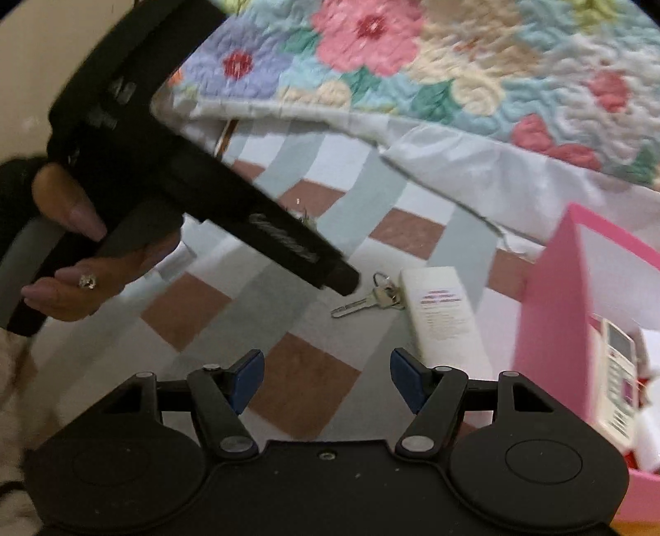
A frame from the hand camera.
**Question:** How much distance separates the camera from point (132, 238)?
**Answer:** roughly 12.5 centimetres

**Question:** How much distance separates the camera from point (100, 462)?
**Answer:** roughly 4.1 centimetres

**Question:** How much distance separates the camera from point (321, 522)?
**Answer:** roughly 3.8 centimetres

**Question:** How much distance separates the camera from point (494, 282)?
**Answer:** roughly 27.5 centimetres

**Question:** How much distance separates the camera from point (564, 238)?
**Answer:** roughly 17.9 centimetres

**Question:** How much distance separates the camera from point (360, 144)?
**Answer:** roughly 39.0 centimetres

